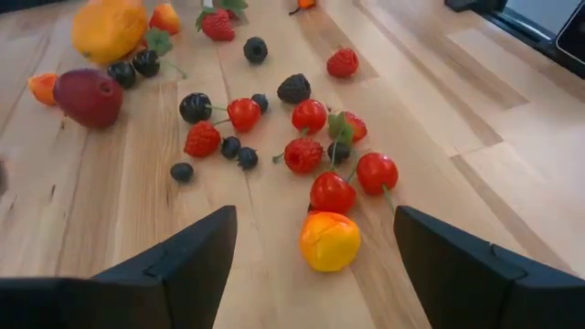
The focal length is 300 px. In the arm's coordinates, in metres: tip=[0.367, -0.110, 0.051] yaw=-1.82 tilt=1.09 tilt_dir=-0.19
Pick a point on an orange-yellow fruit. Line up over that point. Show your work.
Orange-yellow fruit: pixel (330, 239)
Where the gripper would land: (327, 267)
Error right in the picture ≈ 0.003 m
Error up in the picture ≈ 0.010 m
Picture right, in the arm's axes = (cos(yaw), sin(yaw)) = (cos(-1.82), sin(-1.82)) = (-0.247, -0.969)
Picture up, in the arm's axes = (-sin(yaw), cos(yaw)) = (0.969, -0.247)
Move = error right × picture right + error up × picture up = 0.003 × (-0.247, -0.969) + 0.010 × (0.969, -0.247) = (0.009, -0.005) m
New position = tip + move = (0.367, -0.110) + (0.009, -0.005) = (0.376, -0.115) m
Length of the move = √(0.009² + (-0.005)²) = 0.010 m
Lined up already (within 0.02 m)? 0.010 < 0.02, so yes
